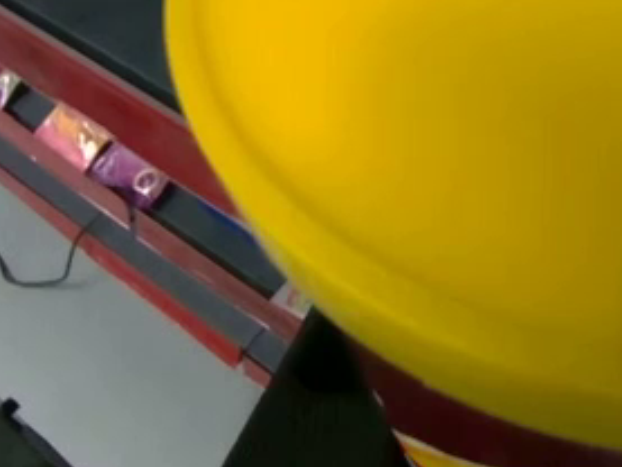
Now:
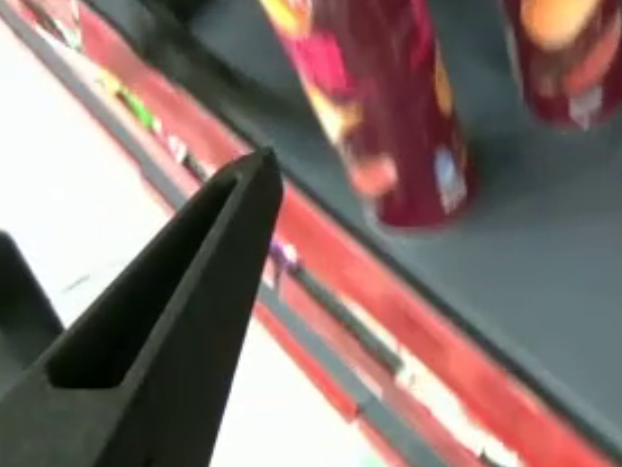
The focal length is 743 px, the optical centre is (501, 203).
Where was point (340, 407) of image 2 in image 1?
[224, 353]
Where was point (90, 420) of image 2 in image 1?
on the gripper
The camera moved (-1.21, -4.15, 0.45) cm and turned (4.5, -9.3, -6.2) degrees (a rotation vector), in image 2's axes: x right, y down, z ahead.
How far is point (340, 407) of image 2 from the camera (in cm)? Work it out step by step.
In image 1: (224, 353)
Lens distortion: small
With the camera's turn undone = (224, 353) rotated by (-4.5, 9.3, 6.2) degrees = (334, 382)
Disparity in y = 382 - 407 = -25 px
Pixels from centre = 382 - 203 = 179 px
Depth = (focal length * move down - pixels from centre * move ahead) / disparity = (743 * (-4.15) - 179 * 0.45) / (-25) = (-3083.45 - 80.55) / (-25) = -3164 / (-25) = 126.6 cm
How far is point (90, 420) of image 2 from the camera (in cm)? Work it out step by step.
In image 1: it moves with the camera, so can't triangulate
Estimated depth ~ 7.3 cm
